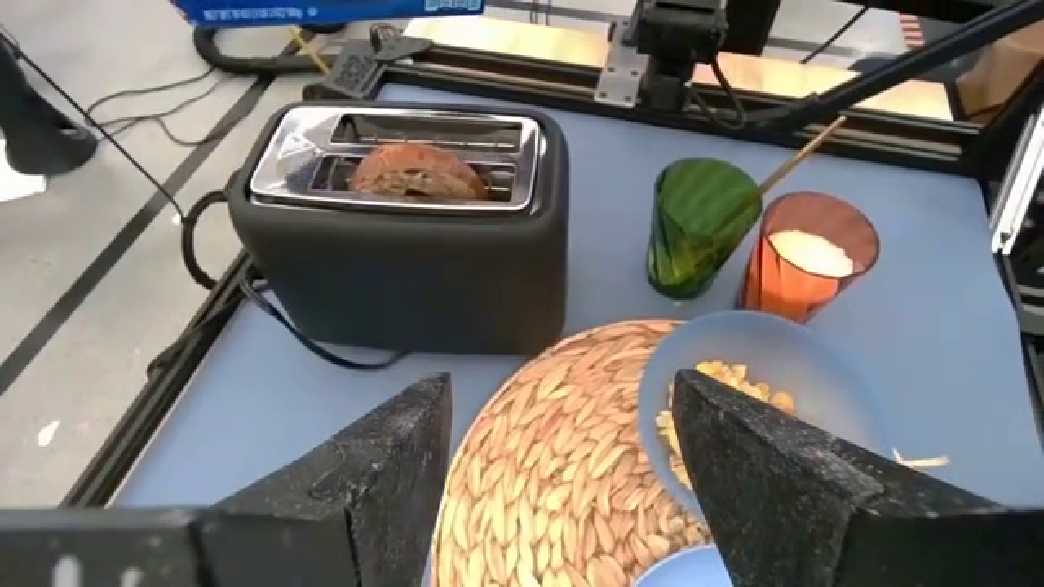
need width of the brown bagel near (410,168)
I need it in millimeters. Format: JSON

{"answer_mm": 33}

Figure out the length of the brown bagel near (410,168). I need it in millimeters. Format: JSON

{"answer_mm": 78}

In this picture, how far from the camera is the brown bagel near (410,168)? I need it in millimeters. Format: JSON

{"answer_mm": 335}

